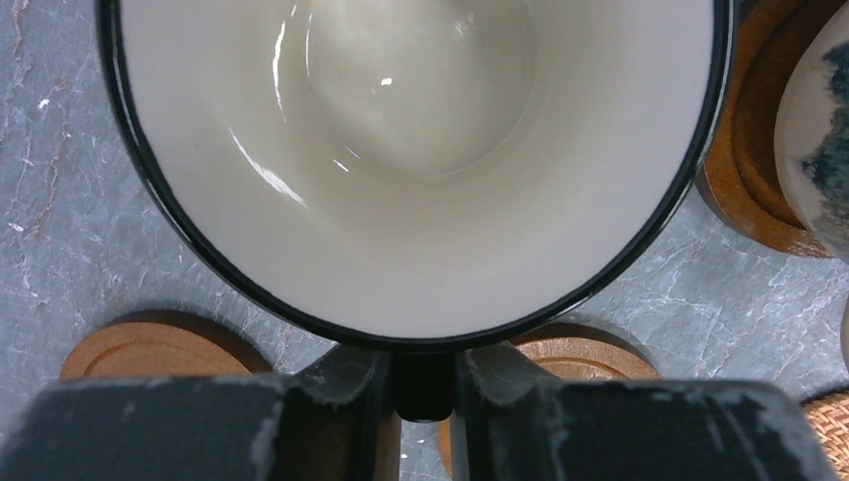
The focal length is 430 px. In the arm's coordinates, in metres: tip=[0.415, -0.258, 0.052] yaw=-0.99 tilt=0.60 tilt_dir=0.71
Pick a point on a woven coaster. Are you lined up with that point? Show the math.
Woven coaster: at (826, 411)
Where the gripper would land if lowered vertically: (425, 296)
Error right in the image ≈ 0.175 m
Error up in the image ≈ -0.068 m
Image right, in the arm's axes = (cos(yaw), sin(yaw)) = (cos(-0.99), sin(-0.99)) = (0.549, -0.836)
Image up, in the arm's axes = (-sin(yaw), cos(yaw)) = (0.836, 0.549)
Move = error right × image right + error up × image up = 0.175 × (0.549, -0.836) + (-0.068) × (0.836, 0.549) = (0.039, -0.184) m
New position = tip + move = (0.415, -0.258) + (0.039, -0.184) = (0.454, -0.442) m
Distance to move = √(0.039² + (-0.184)²) = 0.188 m
Lined up (within 0.02 m)? 0.188 ≥ 0.02, so no
